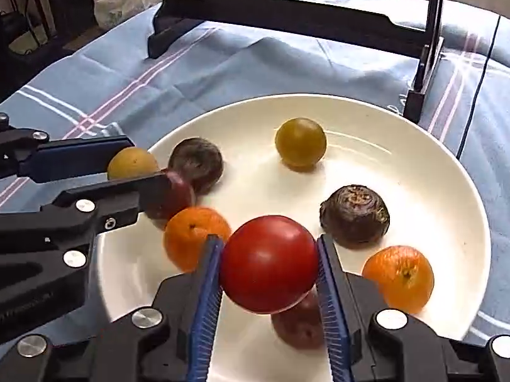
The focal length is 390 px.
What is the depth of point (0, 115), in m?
0.154
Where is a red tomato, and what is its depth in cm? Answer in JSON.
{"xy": [270, 262], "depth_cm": 10.1}
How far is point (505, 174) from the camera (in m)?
0.287
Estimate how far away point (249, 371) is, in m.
0.192
